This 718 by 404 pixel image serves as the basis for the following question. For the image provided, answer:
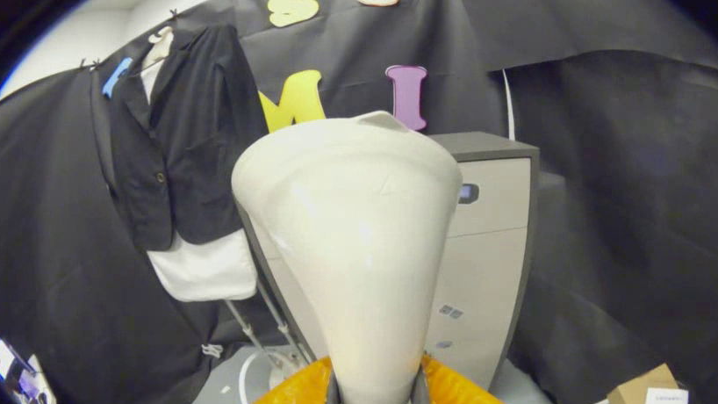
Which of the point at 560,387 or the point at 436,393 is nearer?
the point at 436,393

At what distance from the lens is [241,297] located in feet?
2.06

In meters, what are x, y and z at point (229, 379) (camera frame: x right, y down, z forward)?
(-0.735, 1.043, 1.101)

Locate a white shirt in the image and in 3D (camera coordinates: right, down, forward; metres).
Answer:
(206,270), at (-0.378, 0.174, 0.603)

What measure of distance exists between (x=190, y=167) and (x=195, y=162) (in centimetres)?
2.1

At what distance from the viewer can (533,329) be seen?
2.869 ft

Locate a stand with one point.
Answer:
(246, 327)

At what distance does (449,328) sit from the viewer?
550 mm

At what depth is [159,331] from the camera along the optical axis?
1.06m

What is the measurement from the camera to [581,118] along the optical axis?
1.766 feet

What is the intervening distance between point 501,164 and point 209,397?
1685 millimetres

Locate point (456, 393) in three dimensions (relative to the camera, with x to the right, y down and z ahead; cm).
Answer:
(3.7, 8.3, 8.0)

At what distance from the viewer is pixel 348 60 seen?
0.94 metres

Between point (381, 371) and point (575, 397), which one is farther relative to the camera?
point (575, 397)

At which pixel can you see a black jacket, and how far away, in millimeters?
(184, 142), 561 millimeters

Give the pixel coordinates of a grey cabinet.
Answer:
(491, 257)

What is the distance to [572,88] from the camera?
0.53 m

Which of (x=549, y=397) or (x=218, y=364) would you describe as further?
(x=218, y=364)

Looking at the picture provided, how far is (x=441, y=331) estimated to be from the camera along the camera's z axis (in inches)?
21.75

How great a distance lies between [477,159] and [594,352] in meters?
0.82

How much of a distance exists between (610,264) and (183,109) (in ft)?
3.88
